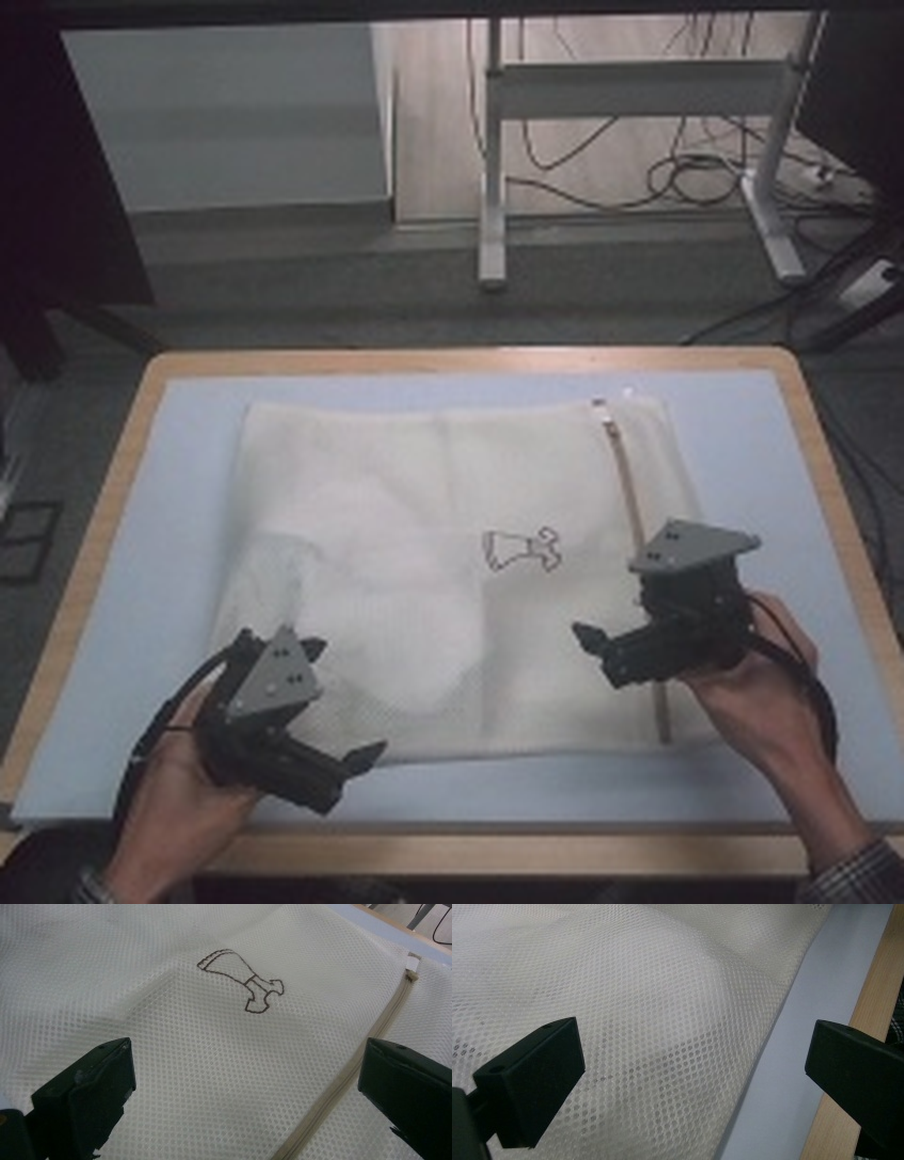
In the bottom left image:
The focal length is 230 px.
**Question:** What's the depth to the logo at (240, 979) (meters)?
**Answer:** 0.197 meters

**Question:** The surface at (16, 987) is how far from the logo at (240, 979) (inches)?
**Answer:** 6.9 inches

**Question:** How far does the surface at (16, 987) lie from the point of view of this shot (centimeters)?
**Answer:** 17.7 centimeters

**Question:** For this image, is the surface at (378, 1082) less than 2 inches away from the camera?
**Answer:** no

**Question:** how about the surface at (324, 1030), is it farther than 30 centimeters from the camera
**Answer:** no

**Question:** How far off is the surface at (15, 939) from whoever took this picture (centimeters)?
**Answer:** 20.7 centimeters

